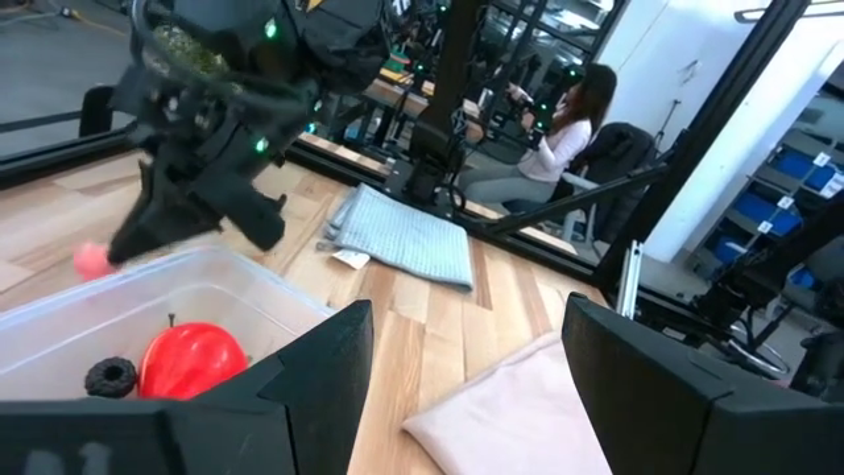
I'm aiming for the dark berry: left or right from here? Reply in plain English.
Hmm, left.
